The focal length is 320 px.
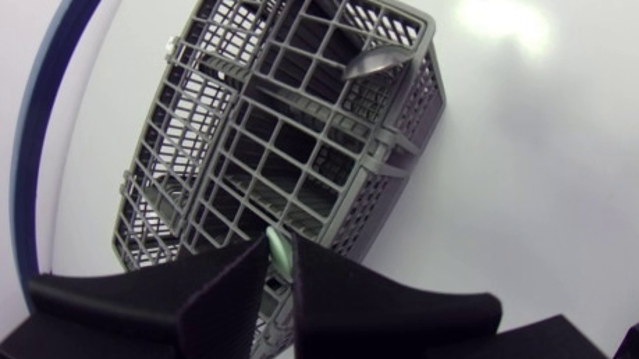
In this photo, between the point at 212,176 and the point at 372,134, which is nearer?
the point at 372,134

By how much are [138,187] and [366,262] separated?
177 mm

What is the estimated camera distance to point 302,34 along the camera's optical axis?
0.460ft

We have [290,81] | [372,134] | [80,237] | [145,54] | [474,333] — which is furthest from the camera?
[80,237]

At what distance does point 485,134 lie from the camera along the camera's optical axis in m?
0.204

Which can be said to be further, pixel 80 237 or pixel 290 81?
pixel 80 237

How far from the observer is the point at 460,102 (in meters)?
0.212

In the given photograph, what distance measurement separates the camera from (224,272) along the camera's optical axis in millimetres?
67

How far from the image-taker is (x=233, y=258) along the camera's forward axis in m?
0.078

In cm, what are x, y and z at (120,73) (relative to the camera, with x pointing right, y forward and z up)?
(-32.9, 42.7, 17.4)

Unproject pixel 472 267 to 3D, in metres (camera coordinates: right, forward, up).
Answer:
(0.112, 0.205, -0.065)

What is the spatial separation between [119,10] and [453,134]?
61.8cm

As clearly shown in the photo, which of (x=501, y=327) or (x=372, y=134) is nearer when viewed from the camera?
(x=372, y=134)

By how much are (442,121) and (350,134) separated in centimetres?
12.2

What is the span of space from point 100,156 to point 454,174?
1.718ft

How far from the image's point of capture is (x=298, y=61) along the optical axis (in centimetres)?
14.6

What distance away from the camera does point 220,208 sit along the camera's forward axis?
160 mm

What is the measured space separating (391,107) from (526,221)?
150 mm

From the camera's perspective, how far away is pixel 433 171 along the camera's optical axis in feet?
0.724

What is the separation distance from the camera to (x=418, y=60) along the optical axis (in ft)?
0.371

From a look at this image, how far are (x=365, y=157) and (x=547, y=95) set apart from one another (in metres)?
0.169

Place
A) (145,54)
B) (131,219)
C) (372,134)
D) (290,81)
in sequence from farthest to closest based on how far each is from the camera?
(145,54), (131,219), (290,81), (372,134)

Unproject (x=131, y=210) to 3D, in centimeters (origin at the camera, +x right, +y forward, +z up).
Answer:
(-13.2, 19.4, -2.4)
